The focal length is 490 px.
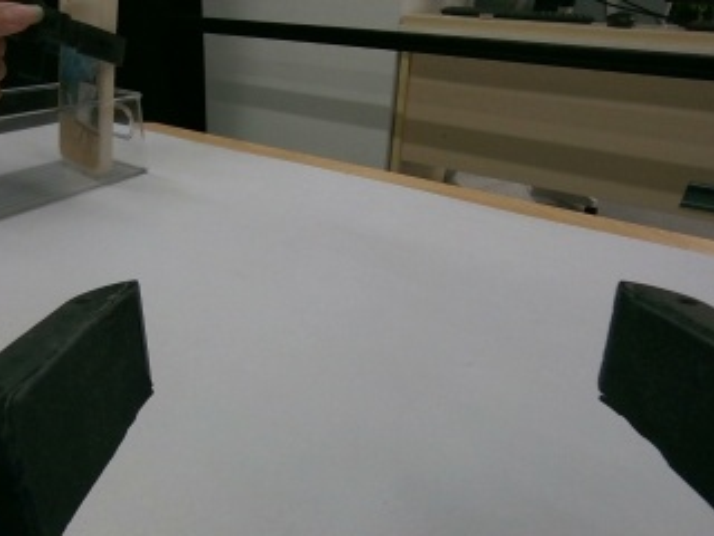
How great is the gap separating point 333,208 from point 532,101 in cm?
114.1

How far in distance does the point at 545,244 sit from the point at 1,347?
35.6 centimetres

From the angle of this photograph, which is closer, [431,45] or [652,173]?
[431,45]

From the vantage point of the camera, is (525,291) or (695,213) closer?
(525,291)

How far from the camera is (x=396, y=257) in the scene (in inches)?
13.47

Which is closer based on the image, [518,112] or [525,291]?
[525,291]

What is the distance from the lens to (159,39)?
1.343 meters

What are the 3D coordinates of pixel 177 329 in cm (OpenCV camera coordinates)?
(-9.6, 3.3, 25.4)

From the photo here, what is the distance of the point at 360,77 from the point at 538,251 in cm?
128.7

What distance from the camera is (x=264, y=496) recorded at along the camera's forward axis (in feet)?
0.569

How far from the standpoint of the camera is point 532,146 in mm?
1410

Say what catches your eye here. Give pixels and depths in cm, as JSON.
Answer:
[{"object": "case", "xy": [90, 110], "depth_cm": 39.5}]

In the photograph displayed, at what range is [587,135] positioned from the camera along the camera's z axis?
4.369 feet

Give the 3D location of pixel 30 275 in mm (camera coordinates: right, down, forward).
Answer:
(-204, 5, 289)

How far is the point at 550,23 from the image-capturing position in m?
1.291

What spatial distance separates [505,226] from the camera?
15.76 inches

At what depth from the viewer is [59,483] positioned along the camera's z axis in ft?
0.205

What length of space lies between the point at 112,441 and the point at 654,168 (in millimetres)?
1494
